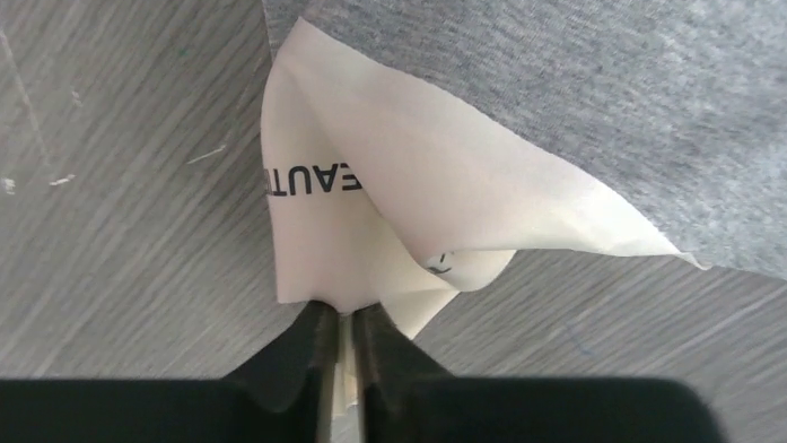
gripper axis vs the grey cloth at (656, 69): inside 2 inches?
No.
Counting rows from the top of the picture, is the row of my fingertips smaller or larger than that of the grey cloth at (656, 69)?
Larger.
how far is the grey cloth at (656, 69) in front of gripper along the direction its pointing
Approximately 2.3 centimetres.
